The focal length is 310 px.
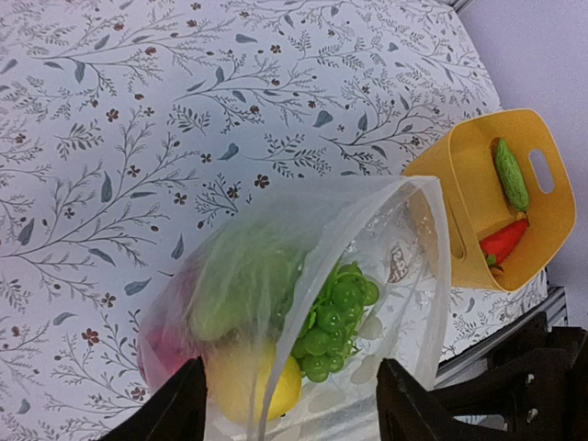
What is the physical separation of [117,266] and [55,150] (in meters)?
0.159

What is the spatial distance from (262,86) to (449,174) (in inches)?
9.83

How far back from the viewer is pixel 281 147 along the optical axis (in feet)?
1.206

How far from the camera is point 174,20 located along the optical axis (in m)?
0.363

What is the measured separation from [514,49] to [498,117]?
0.339 m

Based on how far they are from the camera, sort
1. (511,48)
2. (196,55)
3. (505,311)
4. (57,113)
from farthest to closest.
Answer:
(511,48), (505,311), (196,55), (57,113)

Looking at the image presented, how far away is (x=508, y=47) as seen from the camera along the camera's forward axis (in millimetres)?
526

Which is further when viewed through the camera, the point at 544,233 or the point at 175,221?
the point at 544,233

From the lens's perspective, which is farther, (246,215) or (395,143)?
(395,143)

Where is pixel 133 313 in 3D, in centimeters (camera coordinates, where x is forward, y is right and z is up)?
(28.3, -16.1, -10.0)

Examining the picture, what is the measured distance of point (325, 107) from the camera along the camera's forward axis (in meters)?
0.399

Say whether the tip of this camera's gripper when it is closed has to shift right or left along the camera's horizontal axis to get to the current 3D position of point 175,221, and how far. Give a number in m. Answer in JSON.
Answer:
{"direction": "left", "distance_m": 0.123}

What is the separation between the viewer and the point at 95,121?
0.308 m

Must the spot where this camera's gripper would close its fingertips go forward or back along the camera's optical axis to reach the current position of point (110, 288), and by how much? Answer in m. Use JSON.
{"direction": "forward", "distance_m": 0.188}

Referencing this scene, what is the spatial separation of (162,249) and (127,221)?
4.9cm

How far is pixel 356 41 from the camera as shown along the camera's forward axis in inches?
17.59

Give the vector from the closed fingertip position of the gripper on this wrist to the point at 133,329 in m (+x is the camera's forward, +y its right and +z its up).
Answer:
(0.186, -0.162, -0.064)

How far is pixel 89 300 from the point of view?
0.890 ft

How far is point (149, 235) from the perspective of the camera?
0.304 m

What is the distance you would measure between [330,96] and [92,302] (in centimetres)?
38.7

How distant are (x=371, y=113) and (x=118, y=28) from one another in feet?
1.258

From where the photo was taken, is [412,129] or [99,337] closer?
[99,337]

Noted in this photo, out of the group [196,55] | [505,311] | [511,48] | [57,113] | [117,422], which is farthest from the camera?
[511,48]

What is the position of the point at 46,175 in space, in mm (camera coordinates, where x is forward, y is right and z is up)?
(280, -278, 46)

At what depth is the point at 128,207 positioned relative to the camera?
0.303 m

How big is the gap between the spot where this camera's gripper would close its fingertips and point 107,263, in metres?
0.271

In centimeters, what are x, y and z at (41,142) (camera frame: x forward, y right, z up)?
(28.3, -29.5, 8.7)
